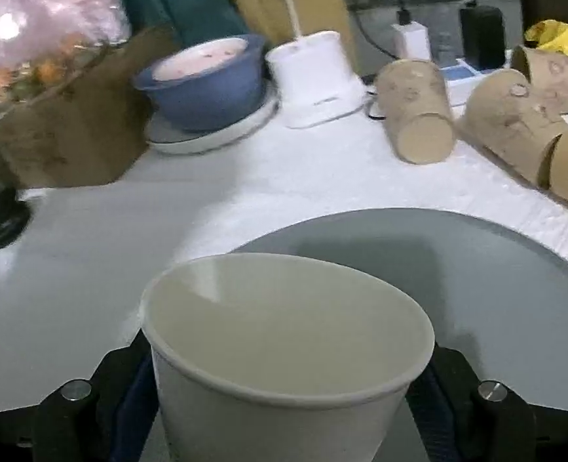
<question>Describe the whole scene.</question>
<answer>A pale cup-like vessel is at the front, between the dark parts of a gripper, with a grey rounded surface behind it. Farther back on a light tabletop are a blue bowl, a white container and several brown cylindrical objects. A brown box with clear plastic above it is at the left, and some plugs and cables are at the back.</answer>
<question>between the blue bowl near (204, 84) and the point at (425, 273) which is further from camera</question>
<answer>blue bowl near (204, 84)</answer>
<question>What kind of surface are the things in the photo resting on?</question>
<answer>A pale, light-coloured tabletop</answer>
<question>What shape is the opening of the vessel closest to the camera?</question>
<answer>Round, seen as an oval</answer>
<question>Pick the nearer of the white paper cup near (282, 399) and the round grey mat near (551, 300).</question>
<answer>white paper cup</answer>
